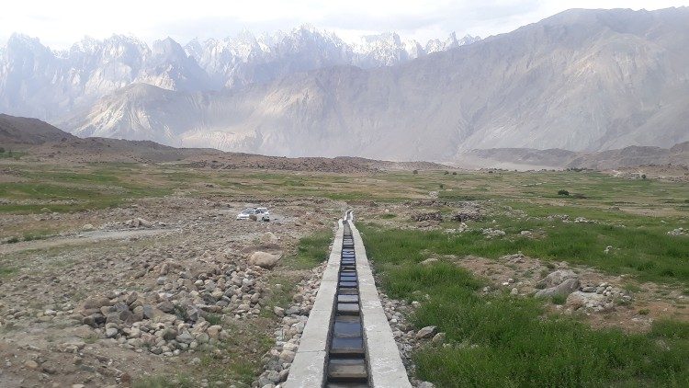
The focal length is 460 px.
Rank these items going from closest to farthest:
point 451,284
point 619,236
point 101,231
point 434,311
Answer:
1. point 434,311
2. point 451,284
3. point 619,236
4. point 101,231

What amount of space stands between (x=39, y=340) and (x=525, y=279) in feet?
50.5

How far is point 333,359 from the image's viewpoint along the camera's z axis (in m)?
12.4

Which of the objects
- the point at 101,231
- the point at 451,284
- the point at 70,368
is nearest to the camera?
the point at 70,368

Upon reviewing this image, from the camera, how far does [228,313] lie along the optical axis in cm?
1423

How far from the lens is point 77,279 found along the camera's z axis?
17188 millimetres

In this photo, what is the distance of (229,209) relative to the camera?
57594 millimetres

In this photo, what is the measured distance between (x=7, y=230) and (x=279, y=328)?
29176mm

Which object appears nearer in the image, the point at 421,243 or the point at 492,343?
the point at 492,343

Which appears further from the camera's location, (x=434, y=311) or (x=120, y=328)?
(x=434, y=311)

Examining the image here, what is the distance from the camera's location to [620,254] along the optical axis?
2034 cm

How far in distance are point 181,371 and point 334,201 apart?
64519 millimetres

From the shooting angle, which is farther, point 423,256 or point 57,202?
point 57,202

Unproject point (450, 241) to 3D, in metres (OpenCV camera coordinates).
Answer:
(6.09, 2.72, 26.66)

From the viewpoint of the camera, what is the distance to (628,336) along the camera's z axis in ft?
35.5

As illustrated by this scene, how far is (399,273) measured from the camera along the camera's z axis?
65.1ft

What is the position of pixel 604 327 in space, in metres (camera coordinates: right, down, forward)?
(6.58, 3.38, 11.73)

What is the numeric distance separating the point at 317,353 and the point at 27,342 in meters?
6.50

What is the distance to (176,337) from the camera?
11.6 m

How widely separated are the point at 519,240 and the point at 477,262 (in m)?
4.43

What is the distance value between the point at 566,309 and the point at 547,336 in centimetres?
325

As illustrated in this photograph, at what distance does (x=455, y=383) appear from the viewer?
965 cm

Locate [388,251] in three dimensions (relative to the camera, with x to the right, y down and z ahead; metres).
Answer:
(2.45, 3.22, 26.03)
